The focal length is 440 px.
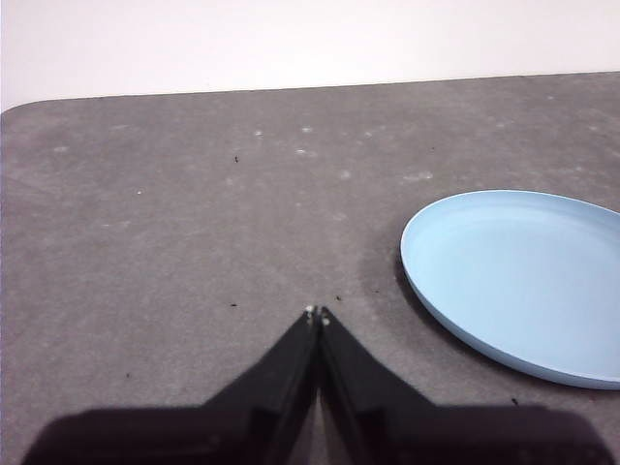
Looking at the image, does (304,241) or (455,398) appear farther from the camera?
(304,241)

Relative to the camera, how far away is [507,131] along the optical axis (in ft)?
1.86

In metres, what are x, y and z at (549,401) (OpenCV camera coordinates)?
(0.125, 0.090, 0.237)

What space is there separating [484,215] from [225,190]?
0.800 ft

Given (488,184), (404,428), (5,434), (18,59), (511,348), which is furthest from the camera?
(18,59)

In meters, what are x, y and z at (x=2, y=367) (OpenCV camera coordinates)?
(-0.184, 0.078, 0.256)

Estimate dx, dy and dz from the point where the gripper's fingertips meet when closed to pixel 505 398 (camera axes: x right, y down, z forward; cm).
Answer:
(10.2, 6.3, 10.7)

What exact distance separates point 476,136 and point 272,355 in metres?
0.52

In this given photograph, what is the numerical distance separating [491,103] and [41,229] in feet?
1.97

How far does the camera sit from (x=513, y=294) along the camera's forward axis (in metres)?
0.30

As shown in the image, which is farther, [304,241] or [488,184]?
[488,184]

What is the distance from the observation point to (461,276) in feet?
1.04

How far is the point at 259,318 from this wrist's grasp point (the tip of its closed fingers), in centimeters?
16.4

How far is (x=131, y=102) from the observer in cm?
66.9

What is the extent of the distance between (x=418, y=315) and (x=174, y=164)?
0.33 meters

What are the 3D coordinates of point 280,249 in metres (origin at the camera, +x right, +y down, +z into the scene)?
(-0.030, 0.013, 0.354)

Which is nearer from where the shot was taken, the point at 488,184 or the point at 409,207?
the point at 409,207

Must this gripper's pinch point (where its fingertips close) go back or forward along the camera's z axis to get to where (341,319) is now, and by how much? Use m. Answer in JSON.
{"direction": "forward", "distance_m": 0.156}

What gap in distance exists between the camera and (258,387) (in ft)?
0.28

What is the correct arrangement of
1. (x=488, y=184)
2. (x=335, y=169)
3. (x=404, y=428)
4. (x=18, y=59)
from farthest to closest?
1. (x=18, y=59)
2. (x=335, y=169)
3. (x=488, y=184)
4. (x=404, y=428)

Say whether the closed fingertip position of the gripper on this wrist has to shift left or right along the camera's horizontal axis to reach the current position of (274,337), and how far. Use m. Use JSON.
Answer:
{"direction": "left", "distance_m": 0.027}

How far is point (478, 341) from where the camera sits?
246 mm

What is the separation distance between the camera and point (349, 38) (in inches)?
27.70

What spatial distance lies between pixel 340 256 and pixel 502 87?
53.4cm

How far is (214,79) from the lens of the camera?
0.71 meters

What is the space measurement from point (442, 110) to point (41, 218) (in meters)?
0.51

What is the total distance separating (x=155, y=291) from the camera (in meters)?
0.31
